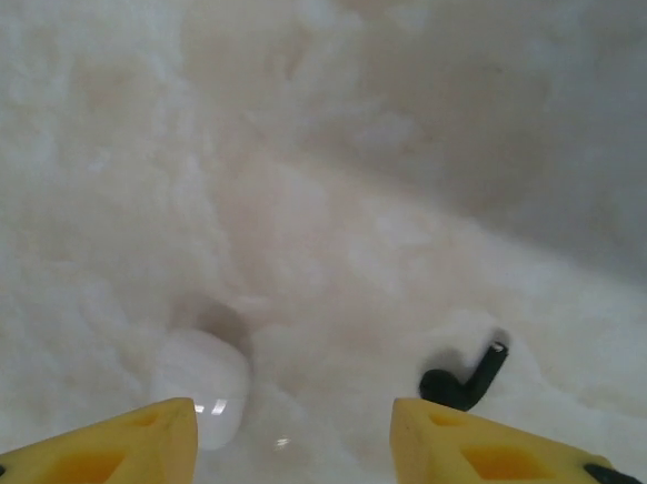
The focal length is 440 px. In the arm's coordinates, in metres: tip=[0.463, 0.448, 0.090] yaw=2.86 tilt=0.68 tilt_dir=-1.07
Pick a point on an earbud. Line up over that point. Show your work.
Earbud: at (440, 387)
Going straight down, the gripper lands at: (395, 353)
Error right in the image ≈ 0.017 m
Error up in the image ≈ -0.009 m
Image right, in the arm's axes = (cos(yaw), sin(yaw)) = (cos(2.86), sin(2.86)) = (-0.961, 0.278)
Image up, in the arm's axes = (-sin(yaw), cos(yaw)) = (-0.278, -0.961)
Move = error right × image right + error up × image up = 0.017 × (-0.961, 0.278) + (-0.009) × (-0.278, -0.961) = (-0.014, 0.013) m
Goal = tip + move = (0.463, 0.448) + (-0.014, 0.013) = (0.449, 0.461) m
Length of the move = √((-0.014)² + 0.013²) = 0.019 m
Lined up before moving (within 0.02 m)? 0.019 < 0.02, so yes
